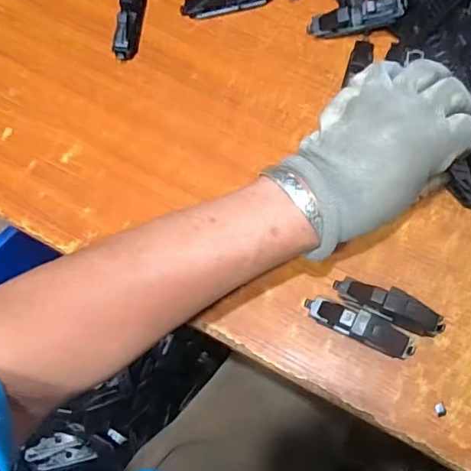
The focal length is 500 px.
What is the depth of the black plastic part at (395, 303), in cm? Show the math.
Edge pixels: (335, 281), (440, 333)
Physical size ~ 8.4 cm
Apparent size = sqrt((440 - 335)**2 + (333 - 281)**2) = 117 px
Distance from the camera = focal length * physical size / apparent size = 500 * 8.4 / 117 = 35.9 cm
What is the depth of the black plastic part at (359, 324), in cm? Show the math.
Edge pixels: (305, 301), (414, 351)
Physical size ~ 8.6 cm
Apparent size = sqrt((414 - 305)**2 + (351 - 301)**2) = 120 px
Distance from the camera = focal length * physical size / apparent size = 500 * 8.6 / 120 = 35.8 cm
